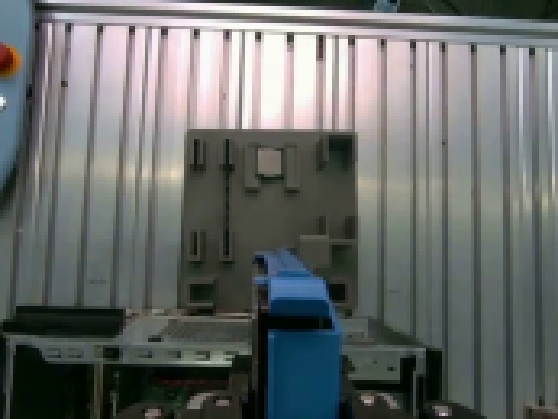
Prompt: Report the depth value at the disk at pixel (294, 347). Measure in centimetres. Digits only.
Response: 11

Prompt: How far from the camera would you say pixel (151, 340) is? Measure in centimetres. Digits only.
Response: 32

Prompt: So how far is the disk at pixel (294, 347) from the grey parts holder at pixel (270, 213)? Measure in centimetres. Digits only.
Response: 38

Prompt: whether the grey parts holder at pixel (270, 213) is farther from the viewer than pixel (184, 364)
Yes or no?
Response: yes

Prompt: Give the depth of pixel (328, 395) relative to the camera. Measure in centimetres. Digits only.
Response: 11

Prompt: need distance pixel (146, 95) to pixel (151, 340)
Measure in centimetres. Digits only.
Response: 31

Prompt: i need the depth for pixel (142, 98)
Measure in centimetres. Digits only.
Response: 50

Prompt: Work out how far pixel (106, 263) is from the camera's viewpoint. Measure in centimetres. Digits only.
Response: 48

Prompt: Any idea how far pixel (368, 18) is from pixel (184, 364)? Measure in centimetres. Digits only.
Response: 47

